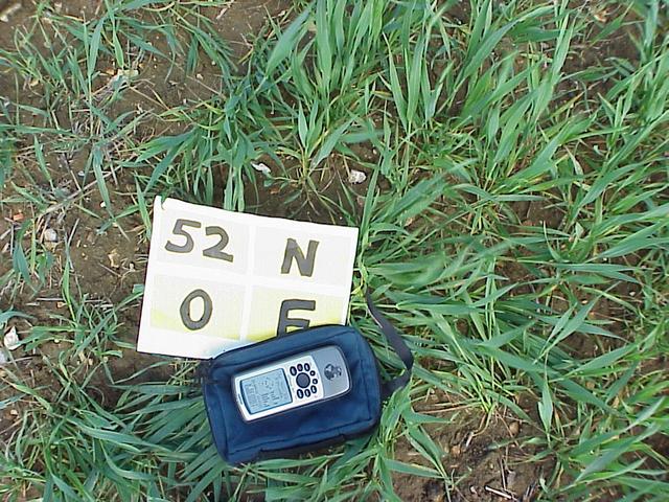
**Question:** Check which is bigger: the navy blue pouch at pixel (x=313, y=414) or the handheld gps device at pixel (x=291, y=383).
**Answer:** The navy blue pouch

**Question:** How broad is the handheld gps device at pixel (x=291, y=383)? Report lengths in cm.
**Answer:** 6 cm

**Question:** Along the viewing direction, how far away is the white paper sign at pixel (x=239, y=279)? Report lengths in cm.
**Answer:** 136 cm

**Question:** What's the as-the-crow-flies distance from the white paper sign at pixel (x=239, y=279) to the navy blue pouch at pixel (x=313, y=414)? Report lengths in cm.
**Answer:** 20 cm

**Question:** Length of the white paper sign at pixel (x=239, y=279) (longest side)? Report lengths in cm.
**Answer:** 28 cm

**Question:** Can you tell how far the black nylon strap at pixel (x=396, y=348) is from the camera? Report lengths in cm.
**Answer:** 133 cm

